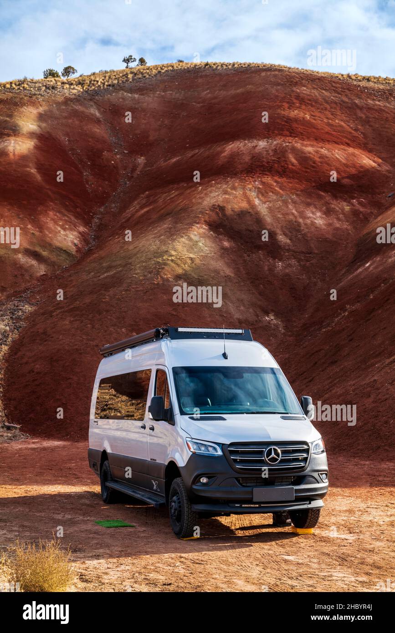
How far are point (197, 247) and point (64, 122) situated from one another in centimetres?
3075

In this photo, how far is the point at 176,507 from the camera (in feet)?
32.9

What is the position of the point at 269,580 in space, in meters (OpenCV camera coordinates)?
(0.81, 2.95, 7.38)

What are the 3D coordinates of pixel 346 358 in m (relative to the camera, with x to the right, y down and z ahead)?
(6.72, 1.91, 29.88)

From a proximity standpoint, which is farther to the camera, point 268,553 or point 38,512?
point 38,512

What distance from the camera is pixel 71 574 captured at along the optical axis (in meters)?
7.04

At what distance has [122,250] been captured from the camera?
4528 cm

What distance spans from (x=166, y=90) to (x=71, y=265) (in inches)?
1473

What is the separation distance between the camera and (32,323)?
1532 inches

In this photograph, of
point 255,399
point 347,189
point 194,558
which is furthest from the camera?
point 347,189

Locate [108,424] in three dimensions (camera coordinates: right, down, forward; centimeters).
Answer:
(-188, 227, 1395)

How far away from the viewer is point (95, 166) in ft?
203

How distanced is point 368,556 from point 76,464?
1423 cm

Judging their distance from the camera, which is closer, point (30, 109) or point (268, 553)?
point (268, 553)

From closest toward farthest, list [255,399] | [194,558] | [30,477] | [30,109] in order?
[194,558] → [255,399] → [30,477] → [30,109]

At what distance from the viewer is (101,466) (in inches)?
566

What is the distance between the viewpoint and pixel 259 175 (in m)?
50.2

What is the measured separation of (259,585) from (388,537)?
3.77 meters

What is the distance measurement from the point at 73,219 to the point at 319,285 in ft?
71.3

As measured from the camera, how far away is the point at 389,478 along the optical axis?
16.6 m

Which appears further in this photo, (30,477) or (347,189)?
(347,189)

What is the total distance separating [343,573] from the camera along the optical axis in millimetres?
7820

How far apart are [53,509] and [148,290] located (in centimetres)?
2716
